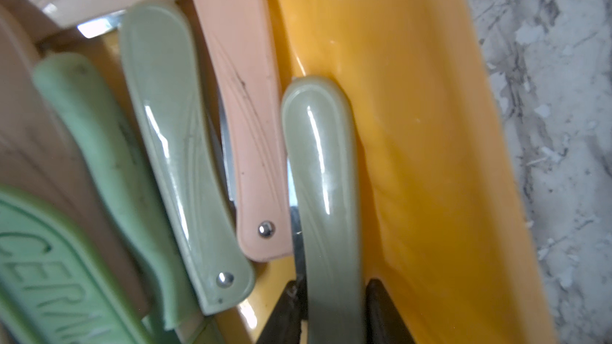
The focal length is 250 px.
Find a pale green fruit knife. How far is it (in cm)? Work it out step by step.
Pixel: (158, 50)
Edge pixels: (151, 164), (211, 149)
Apparent span = sqrt((211 - 151)^2 + (164 - 149)^2) = 62 px
Real span ≈ 1.9 cm
Depth = focal length * real span / apparent span = 250 * 1.9 / 62 = 7.7 cm
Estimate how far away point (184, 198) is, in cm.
7.9
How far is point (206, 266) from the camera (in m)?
0.08
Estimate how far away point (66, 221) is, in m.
0.07
